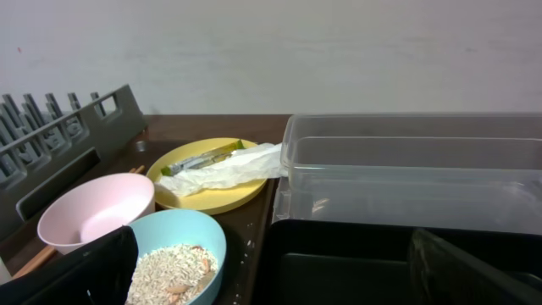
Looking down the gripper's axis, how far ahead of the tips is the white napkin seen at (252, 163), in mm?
274 mm.
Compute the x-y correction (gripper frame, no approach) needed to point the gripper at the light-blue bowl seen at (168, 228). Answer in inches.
4.2 in left / 4.9 in down.
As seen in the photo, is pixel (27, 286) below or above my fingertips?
Below.
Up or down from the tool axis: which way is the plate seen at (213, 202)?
Down.
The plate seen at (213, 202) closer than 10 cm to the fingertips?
No.
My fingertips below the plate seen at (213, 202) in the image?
Yes.
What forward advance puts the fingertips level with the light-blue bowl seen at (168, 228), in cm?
15.8 cm.
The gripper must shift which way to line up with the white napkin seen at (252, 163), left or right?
Left.
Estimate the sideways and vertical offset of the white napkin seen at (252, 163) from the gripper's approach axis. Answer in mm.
24 mm left / 106 mm down.
